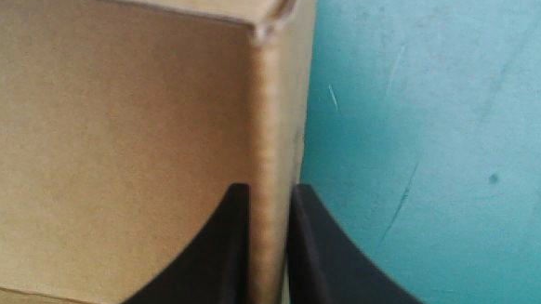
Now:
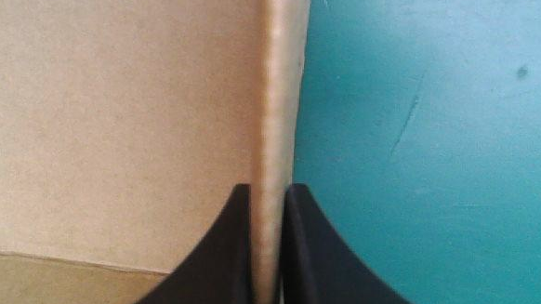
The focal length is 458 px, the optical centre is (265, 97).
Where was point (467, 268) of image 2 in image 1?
out of view
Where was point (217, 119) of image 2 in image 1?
hidden
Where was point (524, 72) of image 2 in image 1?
[495, 179]
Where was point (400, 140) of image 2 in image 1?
[391, 226]
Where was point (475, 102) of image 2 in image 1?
[455, 200]
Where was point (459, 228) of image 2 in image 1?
out of view
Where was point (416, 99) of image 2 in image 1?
[407, 193]
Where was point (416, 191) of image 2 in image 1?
[404, 272]
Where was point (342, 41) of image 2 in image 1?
[348, 138]
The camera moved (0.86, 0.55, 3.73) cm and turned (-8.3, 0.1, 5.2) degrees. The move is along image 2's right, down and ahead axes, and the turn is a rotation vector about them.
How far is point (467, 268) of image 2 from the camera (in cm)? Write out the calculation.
Same point in image 1: out of view, so can't triangulate
Depth by eye ≈ 18.8 cm
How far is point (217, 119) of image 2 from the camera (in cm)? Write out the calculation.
Same point in image 1: hidden, so can't triangulate
Depth by eye ≈ 17.8 cm
